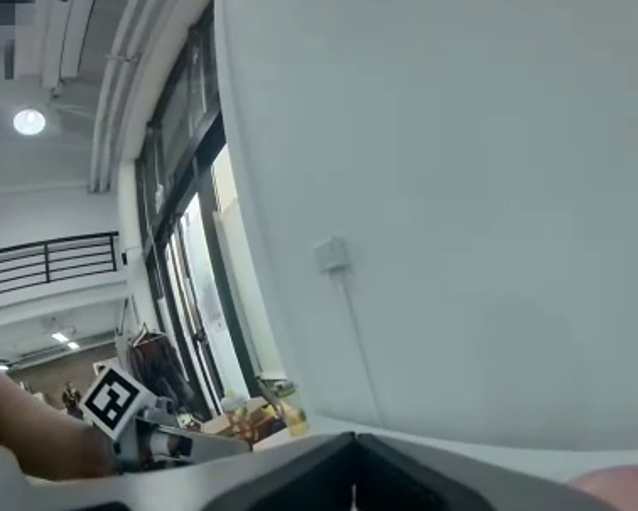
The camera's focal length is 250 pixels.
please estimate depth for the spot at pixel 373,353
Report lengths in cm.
62.8 cm.
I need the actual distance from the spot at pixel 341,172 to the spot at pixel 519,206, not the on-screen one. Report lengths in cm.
43.7 cm.
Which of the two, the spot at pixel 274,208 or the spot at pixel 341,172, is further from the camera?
The spot at pixel 274,208.
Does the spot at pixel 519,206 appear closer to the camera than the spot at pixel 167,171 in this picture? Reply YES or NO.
YES.
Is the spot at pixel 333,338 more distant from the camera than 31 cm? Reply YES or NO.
YES.
